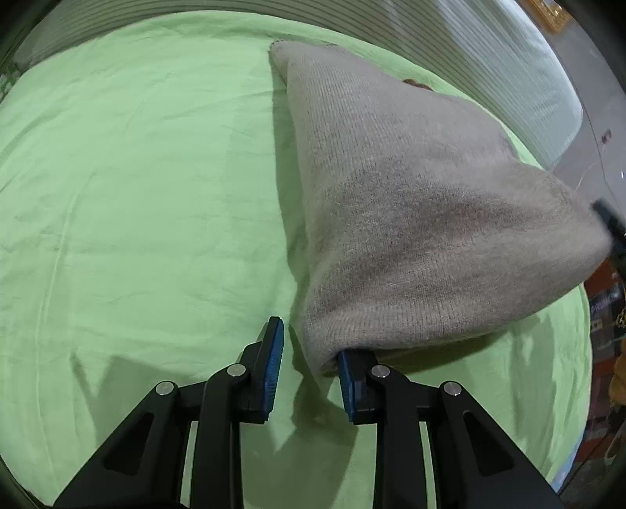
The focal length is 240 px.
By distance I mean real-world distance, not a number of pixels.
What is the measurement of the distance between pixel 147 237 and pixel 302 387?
0.129m

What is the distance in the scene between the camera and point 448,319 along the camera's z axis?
0.278 feet

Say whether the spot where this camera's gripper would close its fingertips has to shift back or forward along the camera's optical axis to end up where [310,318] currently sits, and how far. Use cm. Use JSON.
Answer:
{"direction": "back", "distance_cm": 2.9}

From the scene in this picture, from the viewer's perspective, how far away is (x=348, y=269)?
0.093 m

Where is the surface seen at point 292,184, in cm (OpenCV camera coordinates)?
(-1.2, -5.2, 15.9)

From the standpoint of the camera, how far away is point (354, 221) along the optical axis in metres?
0.096

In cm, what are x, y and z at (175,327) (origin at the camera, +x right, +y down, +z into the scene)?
(-7.4, 3.7, 11.5)

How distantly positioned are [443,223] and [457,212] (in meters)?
0.010

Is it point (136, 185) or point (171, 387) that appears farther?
point (136, 185)

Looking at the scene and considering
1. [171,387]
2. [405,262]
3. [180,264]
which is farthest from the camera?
[180,264]

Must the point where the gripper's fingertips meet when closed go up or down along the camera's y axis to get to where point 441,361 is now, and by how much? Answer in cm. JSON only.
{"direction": "down", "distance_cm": 3.2}

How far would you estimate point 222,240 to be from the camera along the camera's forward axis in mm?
137

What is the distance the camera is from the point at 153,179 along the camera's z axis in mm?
141

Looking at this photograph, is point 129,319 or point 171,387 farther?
point 129,319

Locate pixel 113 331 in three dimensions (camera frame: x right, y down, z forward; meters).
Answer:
(-0.116, 0.042, 0.103)

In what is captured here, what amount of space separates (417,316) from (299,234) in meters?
0.086

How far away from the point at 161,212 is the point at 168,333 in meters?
0.078

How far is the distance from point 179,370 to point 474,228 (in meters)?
0.167

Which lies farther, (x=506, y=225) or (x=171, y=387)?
(x=506, y=225)

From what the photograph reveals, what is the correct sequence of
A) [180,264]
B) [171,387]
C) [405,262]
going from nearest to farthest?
1. [171,387]
2. [405,262]
3. [180,264]

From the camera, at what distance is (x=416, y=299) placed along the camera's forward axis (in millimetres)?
88

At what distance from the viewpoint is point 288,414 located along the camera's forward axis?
0.109m

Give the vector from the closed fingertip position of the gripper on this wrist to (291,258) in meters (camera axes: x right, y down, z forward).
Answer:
(-0.010, -0.036, 0.010)

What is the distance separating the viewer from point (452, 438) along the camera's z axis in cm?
4.4

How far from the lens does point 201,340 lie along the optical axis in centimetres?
11.6

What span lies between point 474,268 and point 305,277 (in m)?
0.090

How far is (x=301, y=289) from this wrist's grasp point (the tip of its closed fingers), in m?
0.020
